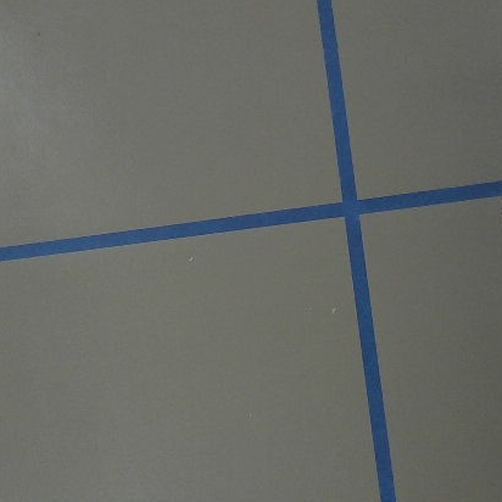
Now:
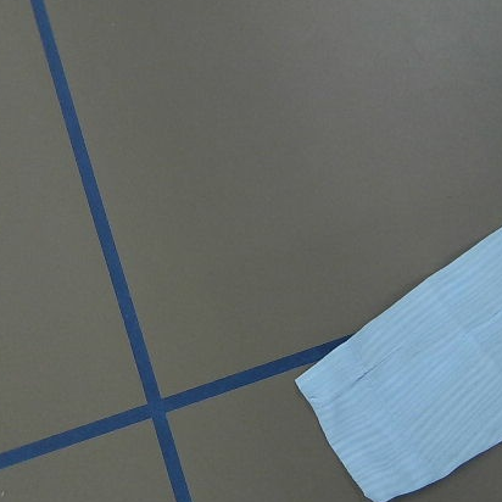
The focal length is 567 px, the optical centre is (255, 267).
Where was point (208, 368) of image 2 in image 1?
[412, 177]
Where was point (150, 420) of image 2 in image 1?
[342, 219]
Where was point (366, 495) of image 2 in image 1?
out of view
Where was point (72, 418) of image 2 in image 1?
[266, 201]
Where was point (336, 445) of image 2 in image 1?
out of view
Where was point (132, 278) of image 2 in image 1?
[348, 72]
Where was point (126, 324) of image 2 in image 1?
[334, 118]
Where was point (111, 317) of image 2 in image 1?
[320, 108]
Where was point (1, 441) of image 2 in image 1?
[197, 210]
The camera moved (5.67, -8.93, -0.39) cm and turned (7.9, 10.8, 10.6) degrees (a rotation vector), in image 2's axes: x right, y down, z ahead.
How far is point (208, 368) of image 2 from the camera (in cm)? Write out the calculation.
In image 1: (412, 177)
Lens distortion: small
Corrected for the turn = (412, 177) rotated by (-7.9, -10.8, -10.6) degrees = (289, 241)
Shift in y = 241 - 368 = -127 px
Pixels from centre = 241 - 267 = -26 px
Depth = (focal length * move down - pixels from centre * move ahead) / shift = (567 * (-8.93) - (-26) * (-0.39)) / (-127) = (-5063.31 - 10.14) / (-127) = -5073.45 / (-127) = 39.9 cm
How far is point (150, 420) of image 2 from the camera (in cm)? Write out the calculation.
In image 1: (342, 219)
Lens distortion: small
Corrected for the turn = (342, 219) rotated by (-7.9, -10.8, -10.6) degrees = (232, 292)
Shift in y = 292 - 420 = -128 px
Pixels from centre = 292 - 267 = 25 px
Depth = (focal length * move down - pixels from centre * move ahead) / shift = (567 * (-8.93) - 25 * (-0.39)) / (-128) = (-5063.31 - (-9.75)) / (-128) = -5053.56 / (-128) = 39.5 cm
